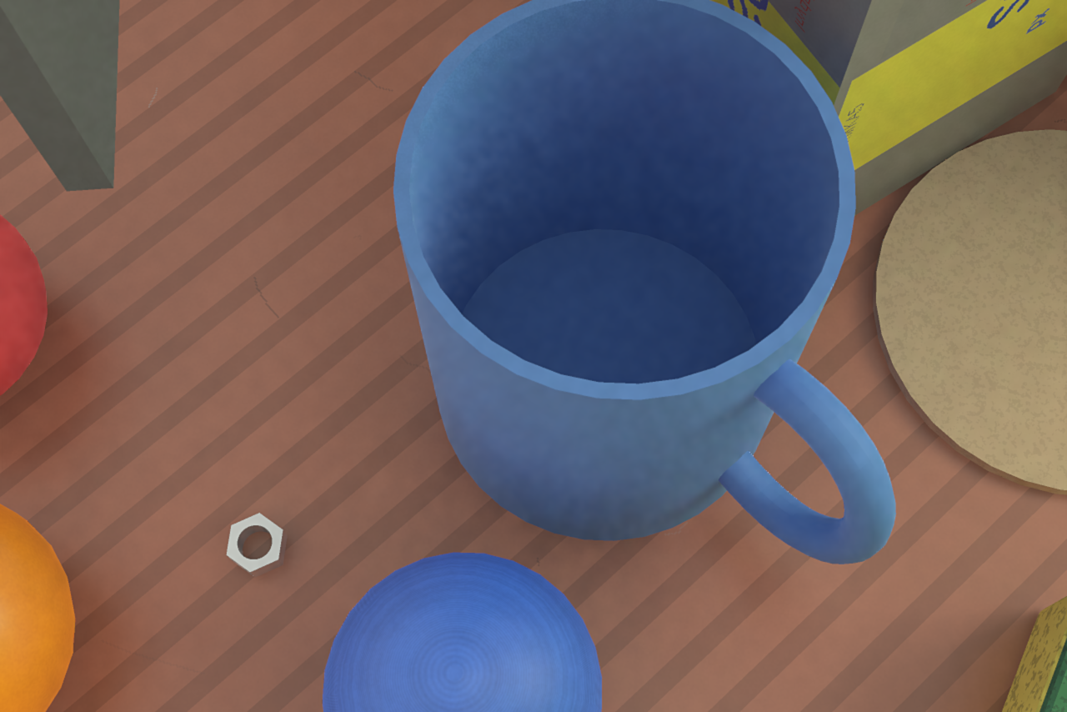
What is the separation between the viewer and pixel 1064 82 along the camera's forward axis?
0.406m

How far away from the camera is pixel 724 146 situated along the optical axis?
0.326 m

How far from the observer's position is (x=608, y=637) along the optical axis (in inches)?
13.97

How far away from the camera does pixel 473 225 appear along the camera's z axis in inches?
13.73

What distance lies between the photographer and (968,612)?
1.168 feet

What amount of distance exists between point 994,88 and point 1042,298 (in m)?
0.056

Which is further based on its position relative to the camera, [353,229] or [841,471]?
[353,229]

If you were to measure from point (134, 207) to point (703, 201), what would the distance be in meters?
0.155

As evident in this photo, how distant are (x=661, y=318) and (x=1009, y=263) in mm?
93

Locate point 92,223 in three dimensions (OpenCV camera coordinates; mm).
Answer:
(-119, -36, 394)

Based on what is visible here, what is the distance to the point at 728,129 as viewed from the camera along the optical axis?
318mm

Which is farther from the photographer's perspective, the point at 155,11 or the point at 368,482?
the point at 155,11

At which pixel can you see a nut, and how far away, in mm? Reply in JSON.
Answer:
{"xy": [247, 530], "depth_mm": 360}

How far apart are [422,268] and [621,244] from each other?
0.418 feet

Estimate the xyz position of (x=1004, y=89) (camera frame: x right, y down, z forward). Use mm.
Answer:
(120, -68, 373)

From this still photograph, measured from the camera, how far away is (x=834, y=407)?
0.273m

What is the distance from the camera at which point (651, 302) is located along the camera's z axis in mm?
380

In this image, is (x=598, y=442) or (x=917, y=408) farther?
(x=917, y=408)
